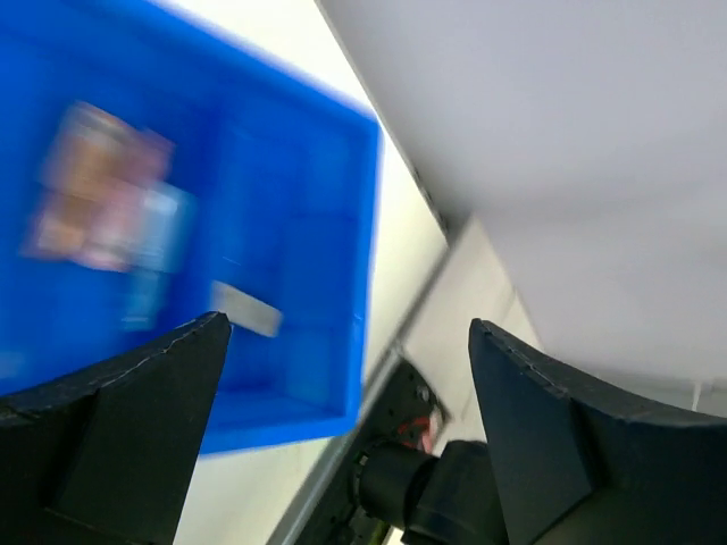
Checking the stationery at x=99, y=202 against the blue tray at x=306, y=227, the farther from the camera turns out to be the blue tray.
Along the depth axis, pixel x=646, y=246 lies beyond pixel x=91, y=111 by 0.193 metres.
Looking at pixel x=88, y=341 and pixel x=523, y=506, the one further back is pixel x=88, y=341.
Between pixel x=284, y=40 and pixel x=542, y=420, the object deeper in the scene is pixel x=284, y=40.
The z-distance from the camera to pixel x=569, y=341 is 0.598 metres.
The direct distance between the stationery at x=99, y=202 and the blue tray at x=306, y=227 works out to 0.131 metres.
distance from pixel x=284, y=40 to pixel x=542, y=420 is roughly 0.339 metres
